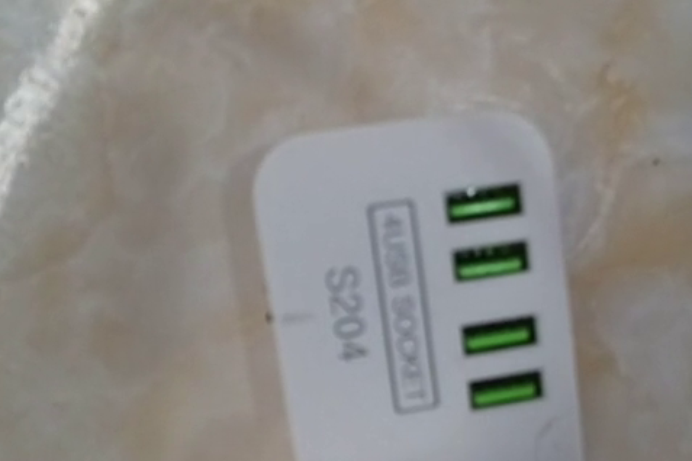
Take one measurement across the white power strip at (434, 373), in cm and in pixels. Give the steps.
Actual span ≈ 5.4 cm
Opposite edges: (285, 390), (572, 358)
Span in the image = √((572 − 285)² + (390 − 358)²) = 289 px
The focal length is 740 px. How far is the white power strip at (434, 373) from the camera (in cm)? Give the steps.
Distance from the camera = focal length × actual span ÷ span in the image = 740 × 5.4 ÷ 289 = 13.8 cm
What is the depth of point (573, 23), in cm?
13.2
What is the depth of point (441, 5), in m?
0.130
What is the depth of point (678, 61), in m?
0.135
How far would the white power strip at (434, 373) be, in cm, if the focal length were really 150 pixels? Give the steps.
Distance from the camera = focal length × actual span ÷ span in the image = 150 × 5.4 ÷ 289 = 2.8 cm
